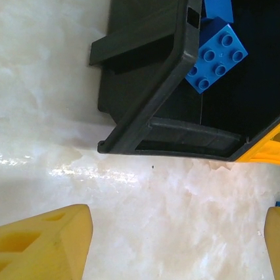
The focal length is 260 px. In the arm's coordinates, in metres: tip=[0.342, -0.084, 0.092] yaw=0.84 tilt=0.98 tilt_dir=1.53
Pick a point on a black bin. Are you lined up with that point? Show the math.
Black bin: pixel (147, 63)
Going straight down, the gripper lands at: (73, 194)
Gap right in the picture ≈ 0.007 m
Gap up in the picture ≈ 0.065 m
Picture right, in the arm's axes = (cos(yaw), sin(yaw)) = (cos(0.84), sin(0.84)) = (0.667, 0.745)
Picture up, in the arm's axes = (-sin(yaw), cos(yaw)) = (-0.745, 0.667)
Move = gap right × picture right + gap up × picture up = 0.007 × (0.667, 0.745) + 0.065 × (-0.745, 0.667) = (-0.044, 0.049) m
New position = tip + move = (0.342, -0.084) + (-0.044, 0.049) = (0.298, -0.035) m
Distance to move = √((-0.044)² + 0.049²) = 0.066 m
Lined up (within 0.02 m)? 0.066 ≥ 0.02, so no
